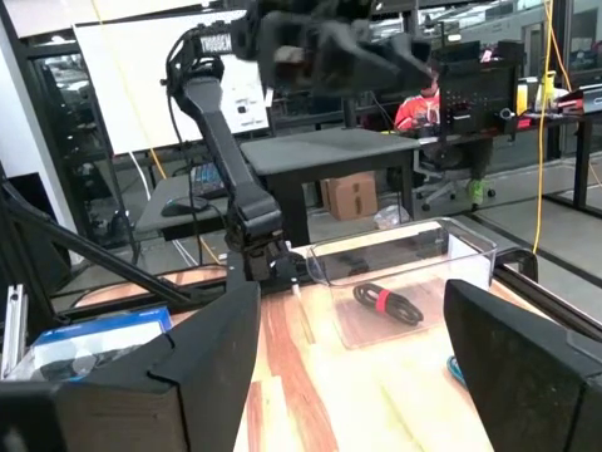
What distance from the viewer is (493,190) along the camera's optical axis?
11.536 ft

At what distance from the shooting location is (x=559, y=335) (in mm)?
70

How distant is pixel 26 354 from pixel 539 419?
2.051 feet

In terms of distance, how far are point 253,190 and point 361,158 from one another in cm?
47.3

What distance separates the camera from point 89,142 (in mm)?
3364

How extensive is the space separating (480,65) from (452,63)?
6.72 inches

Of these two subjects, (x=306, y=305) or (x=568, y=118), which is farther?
(x=568, y=118)

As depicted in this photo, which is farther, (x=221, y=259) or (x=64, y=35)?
(x=64, y=35)

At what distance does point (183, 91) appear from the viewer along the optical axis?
670 millimetres

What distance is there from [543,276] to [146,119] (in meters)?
2.67

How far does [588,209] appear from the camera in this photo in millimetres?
2729

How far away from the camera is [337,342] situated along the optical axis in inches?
21.62

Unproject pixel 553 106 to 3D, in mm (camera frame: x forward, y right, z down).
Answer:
(2443, 1575, -745)

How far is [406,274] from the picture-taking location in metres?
0.50

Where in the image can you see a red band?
(381,301)

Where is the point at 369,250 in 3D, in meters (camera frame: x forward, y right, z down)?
(0.701, 0.119, 0.042)

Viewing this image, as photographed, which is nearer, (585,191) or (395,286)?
(395,286)

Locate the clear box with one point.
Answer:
(398, 271)

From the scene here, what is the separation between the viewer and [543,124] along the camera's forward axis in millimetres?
2290
